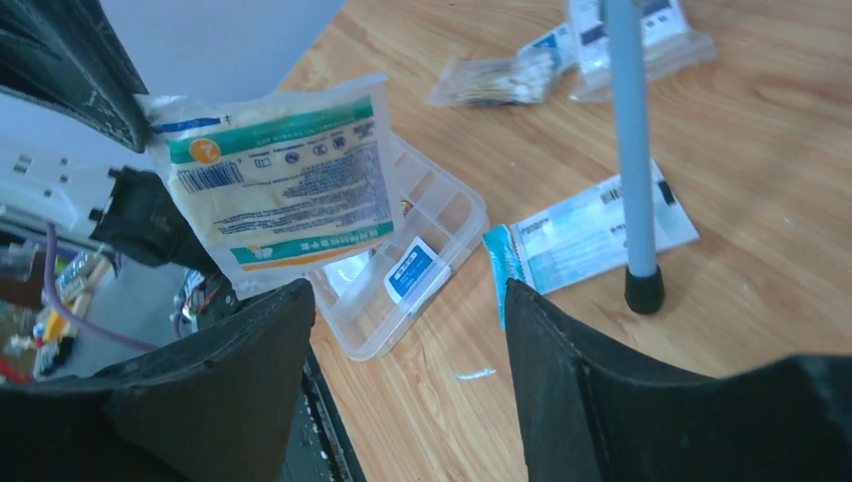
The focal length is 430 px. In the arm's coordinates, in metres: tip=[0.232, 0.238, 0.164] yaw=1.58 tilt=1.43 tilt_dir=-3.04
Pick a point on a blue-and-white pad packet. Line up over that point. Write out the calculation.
Blue-and-white pad packet: at (563, 246)
Going straight down, the gripper lands at: (553, 372)
Offset right in the image ≈ 0.021 m
Offset up in the image ≈ 0.078 m
Image right, in the arm's axes = (cos(yaw), sin(yaw)) = (cos(1.58), sin(1.58)) = (-0.009, 1.000)
Image up, in the arm's axes = (-sin(yaw), cos(yaw)) = (-1.000, -0.009)
Move = offset right × image right + offset up × image up = 0.021 × (-0.009, 1.000) + 0.078 × (-1.000, -0.009) = (-0.078, 0.020) m
Goal = tip + move = (0.232, 0.238) + (-0.078, 0.020) = (0.154, 0.258) m
Distance to move = √((-0.078)² + 0.020²) = 0.081 m
Already lined up (within 0.02 m)? 0.081 ≥ 0.02, so no
